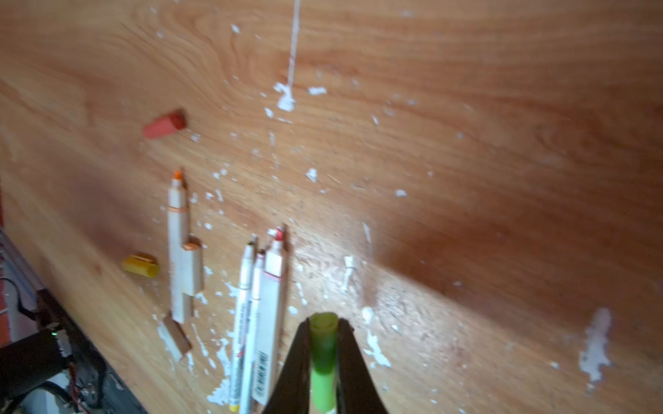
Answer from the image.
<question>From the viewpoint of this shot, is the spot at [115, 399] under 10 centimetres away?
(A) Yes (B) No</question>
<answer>(B)</answer>
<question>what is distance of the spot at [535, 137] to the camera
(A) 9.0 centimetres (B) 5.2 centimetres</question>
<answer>(A)</answer>
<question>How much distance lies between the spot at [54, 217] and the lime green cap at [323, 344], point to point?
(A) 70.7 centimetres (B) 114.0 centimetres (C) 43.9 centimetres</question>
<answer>(C)</answer>
